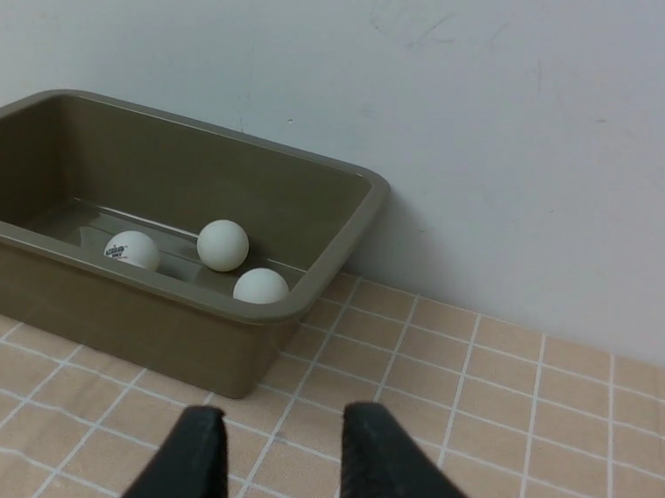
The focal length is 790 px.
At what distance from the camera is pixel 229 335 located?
0.44 metres

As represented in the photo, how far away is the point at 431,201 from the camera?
1.984ft

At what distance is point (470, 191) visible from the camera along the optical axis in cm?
59.1

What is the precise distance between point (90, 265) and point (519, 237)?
31.5cm

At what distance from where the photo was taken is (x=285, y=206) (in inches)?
24.39

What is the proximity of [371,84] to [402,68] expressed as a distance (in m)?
0.03

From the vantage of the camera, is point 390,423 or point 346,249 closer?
point 390,423

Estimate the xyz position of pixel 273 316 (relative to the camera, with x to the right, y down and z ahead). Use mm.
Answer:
(-31, 36, 420)

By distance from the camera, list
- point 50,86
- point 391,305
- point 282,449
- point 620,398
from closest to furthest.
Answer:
point 282,449 → point 620,398 → point 391,305 → point 50,86

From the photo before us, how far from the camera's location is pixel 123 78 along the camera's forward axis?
647mm

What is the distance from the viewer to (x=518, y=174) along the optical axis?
57.4cm

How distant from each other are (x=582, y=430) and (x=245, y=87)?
0.34 metres

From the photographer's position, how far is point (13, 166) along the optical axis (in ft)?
1.98

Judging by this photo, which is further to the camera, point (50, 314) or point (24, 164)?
point (24, 164)

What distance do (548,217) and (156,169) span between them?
306mm

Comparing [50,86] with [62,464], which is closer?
[62,464]

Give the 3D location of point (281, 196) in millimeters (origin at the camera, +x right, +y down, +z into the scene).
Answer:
(-39, -41, 617)

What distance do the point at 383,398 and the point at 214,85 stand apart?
279 millimetres

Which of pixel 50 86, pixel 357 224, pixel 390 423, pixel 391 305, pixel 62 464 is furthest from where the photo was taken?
pixel 50 86

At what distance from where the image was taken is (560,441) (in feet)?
1.68

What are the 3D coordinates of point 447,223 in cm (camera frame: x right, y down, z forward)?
(8.6, -1.9, 60.9)

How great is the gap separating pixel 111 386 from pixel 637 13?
1.291 feet

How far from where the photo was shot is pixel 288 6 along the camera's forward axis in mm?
573
